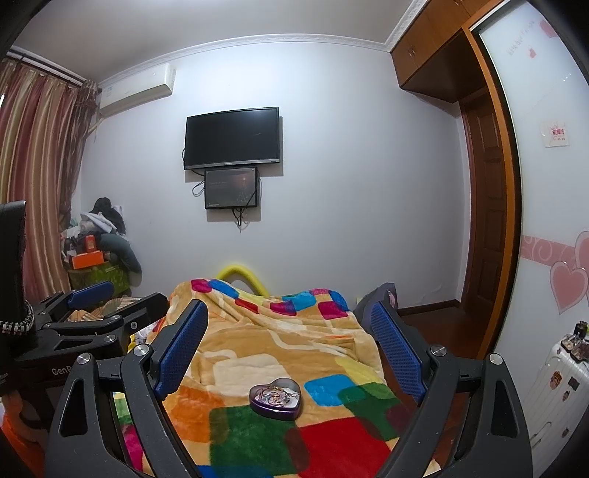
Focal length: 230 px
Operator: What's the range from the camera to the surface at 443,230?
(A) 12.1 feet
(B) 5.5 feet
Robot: (B)
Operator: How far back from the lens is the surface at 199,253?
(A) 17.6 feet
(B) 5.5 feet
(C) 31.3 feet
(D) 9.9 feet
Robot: (B)
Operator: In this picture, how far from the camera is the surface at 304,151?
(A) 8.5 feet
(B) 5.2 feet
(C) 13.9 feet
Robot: (B)
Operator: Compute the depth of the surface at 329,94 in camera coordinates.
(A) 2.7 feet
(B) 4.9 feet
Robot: (B)
